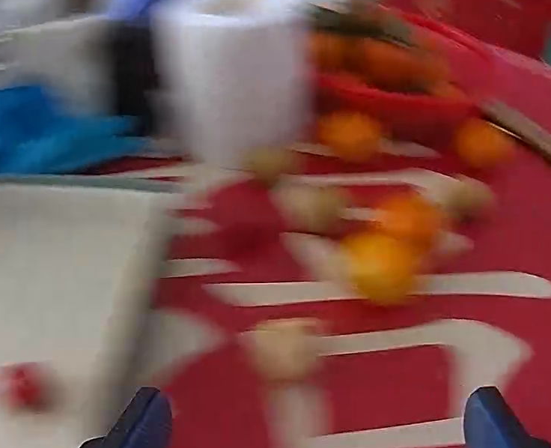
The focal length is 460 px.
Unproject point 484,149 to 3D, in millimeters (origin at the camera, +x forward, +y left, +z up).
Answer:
(293, -143, 54)

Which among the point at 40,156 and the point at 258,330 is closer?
the point at 258,330

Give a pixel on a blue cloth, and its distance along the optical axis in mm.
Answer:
(28, 137), 281 mm

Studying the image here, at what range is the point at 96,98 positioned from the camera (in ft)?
0.969

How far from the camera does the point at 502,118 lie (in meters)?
0.342

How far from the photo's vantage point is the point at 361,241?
0.734 ft

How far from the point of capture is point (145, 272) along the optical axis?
9.42 inches

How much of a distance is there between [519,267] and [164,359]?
0.662ft

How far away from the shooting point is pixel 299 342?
18.8cm

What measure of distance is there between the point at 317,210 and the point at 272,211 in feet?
0.099

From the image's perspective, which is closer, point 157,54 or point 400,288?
point 400,288

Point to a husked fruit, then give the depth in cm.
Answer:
(287, 347), 18.8 cm

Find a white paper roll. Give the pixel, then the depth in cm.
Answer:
[234,76], 26.0 cm

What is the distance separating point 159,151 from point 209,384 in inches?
6.85

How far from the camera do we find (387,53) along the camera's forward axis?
298mm

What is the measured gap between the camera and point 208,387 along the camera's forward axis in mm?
197

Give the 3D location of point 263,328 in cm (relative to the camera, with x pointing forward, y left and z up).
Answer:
(21.7, 0.6, -5.0)

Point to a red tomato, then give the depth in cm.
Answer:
(22,383), 17.5 cm

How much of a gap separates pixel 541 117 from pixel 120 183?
34.7cm

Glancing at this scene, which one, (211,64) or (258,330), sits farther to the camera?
(211,64)

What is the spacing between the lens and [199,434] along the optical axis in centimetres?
18.1
